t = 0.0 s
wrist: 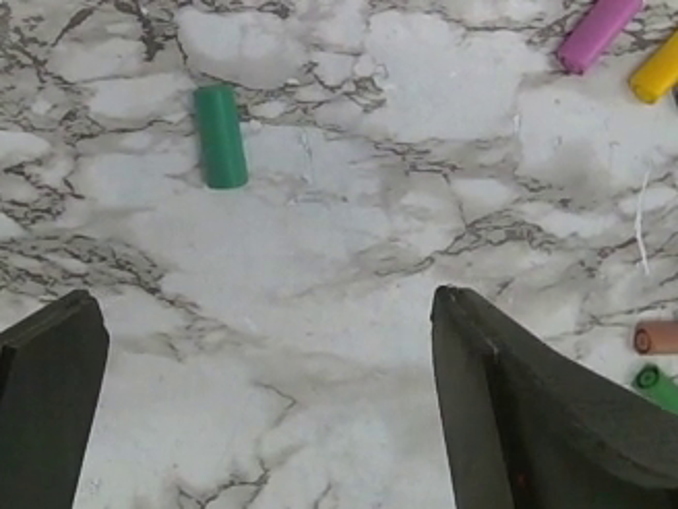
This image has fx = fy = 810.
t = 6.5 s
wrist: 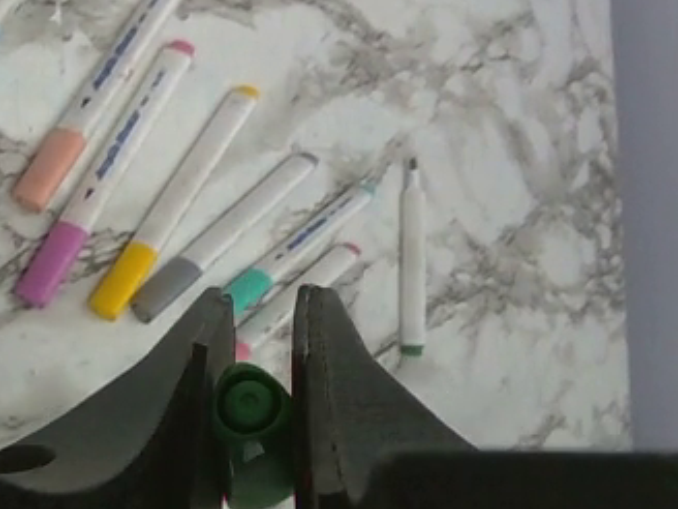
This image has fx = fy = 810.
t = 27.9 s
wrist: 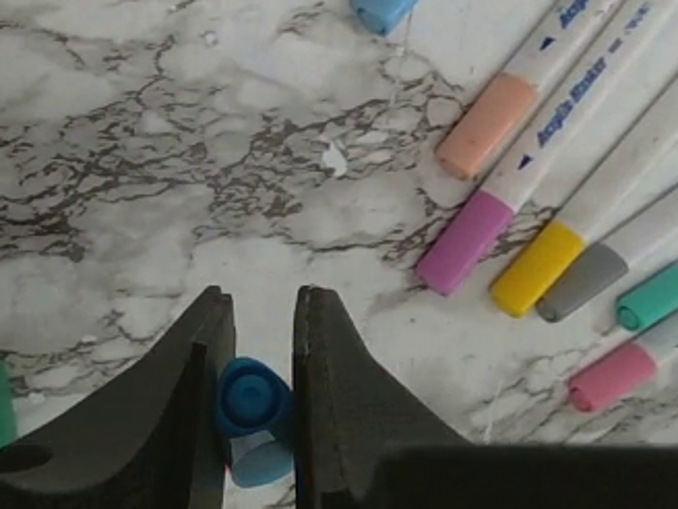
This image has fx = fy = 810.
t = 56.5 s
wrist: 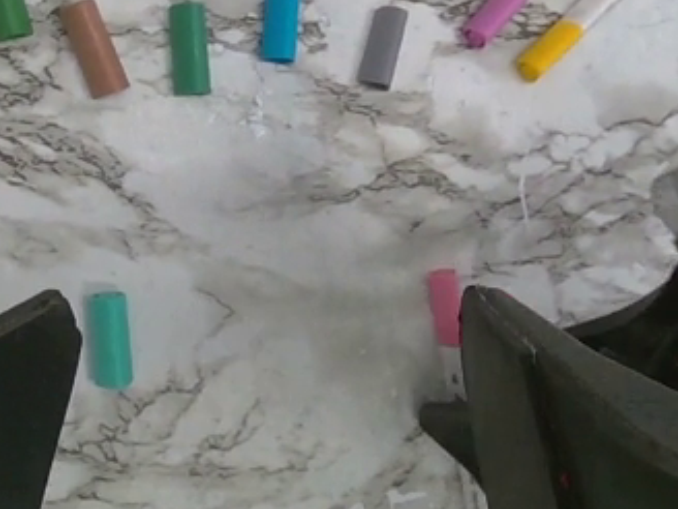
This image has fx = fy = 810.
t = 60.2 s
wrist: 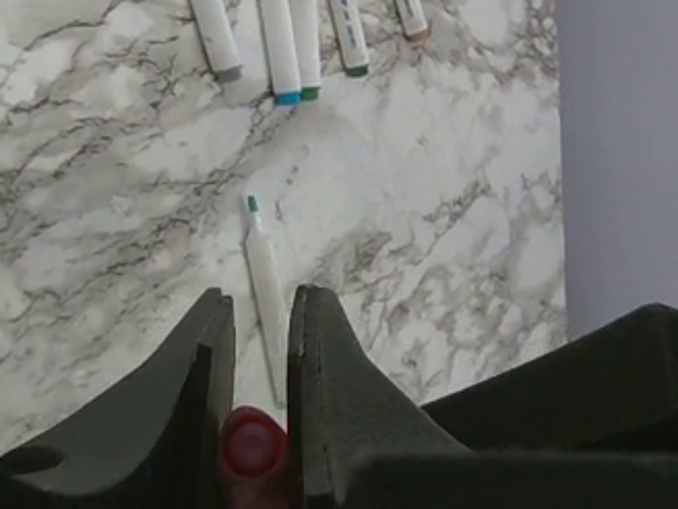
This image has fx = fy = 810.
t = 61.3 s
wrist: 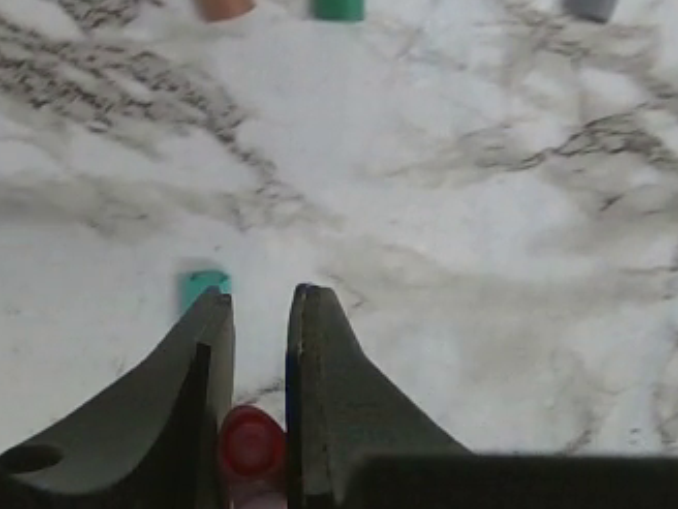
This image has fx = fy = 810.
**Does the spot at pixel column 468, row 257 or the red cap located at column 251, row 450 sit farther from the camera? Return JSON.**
{"estimate": "spot at pixel column 468, row 257"}

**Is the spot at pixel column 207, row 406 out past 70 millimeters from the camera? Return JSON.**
{"estimate": true}

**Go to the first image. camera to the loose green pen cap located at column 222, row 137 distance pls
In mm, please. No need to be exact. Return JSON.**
{"estimate_mm": 237}

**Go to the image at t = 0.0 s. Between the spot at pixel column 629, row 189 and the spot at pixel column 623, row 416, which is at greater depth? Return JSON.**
{"estimate": "spot at pixel column 629, row 189"}

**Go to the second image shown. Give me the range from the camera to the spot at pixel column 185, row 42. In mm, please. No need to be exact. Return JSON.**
{"estimate_mm": 325}

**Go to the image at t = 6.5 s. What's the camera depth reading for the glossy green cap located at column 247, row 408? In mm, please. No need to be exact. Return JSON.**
{"estimate_mm": 122}

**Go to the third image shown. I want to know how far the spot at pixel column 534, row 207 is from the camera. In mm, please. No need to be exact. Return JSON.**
{"estimate_mm": 249}

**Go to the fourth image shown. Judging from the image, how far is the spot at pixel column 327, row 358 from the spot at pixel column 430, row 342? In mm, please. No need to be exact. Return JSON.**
{"estimate_mm": 48}

